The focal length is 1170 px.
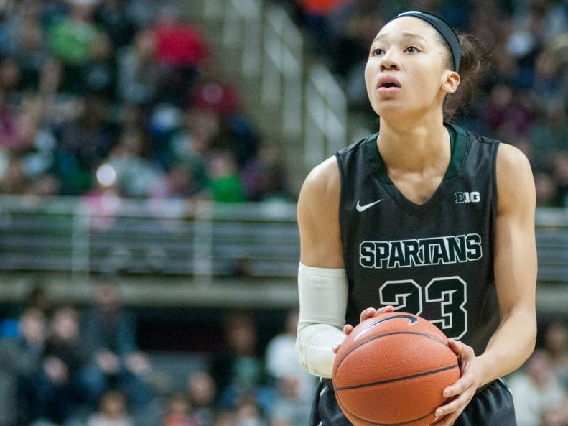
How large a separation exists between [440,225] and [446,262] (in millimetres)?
149

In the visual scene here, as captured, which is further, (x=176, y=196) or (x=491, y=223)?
(x=176, y=196)

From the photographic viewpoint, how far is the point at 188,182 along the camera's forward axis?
1332cm

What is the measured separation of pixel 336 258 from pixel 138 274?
8.87 meters

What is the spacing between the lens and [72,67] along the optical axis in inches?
553

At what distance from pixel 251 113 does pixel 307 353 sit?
11.5 meters

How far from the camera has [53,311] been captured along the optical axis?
12351mm

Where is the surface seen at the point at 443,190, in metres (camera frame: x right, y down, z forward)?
(0.63, -0.09, 4.61)

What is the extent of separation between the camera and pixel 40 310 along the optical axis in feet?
37.4

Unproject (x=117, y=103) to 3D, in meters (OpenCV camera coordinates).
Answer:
(-2.05, -1.35, 14.34)

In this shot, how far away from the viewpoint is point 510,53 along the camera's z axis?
49.5 ft

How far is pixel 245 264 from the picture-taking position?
13345 millimetres

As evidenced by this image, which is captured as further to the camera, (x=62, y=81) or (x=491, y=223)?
(x=62, y=81)

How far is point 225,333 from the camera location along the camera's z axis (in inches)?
558

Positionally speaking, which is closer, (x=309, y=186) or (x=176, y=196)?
(x=309, y=186)

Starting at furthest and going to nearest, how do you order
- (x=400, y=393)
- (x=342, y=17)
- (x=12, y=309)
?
(x=342, y=17) > (x=12, y=309) > (x=400, y=393)

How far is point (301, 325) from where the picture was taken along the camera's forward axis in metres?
4.70

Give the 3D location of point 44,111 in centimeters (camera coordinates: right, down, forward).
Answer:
(-278, -117, 1353)

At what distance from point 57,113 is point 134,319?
2580 millimetres

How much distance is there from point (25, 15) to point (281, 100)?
369 centimetres

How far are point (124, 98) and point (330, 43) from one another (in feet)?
10.2

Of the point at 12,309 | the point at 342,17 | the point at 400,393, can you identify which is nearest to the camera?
the point at 400,393

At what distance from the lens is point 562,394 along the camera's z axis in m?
11.5
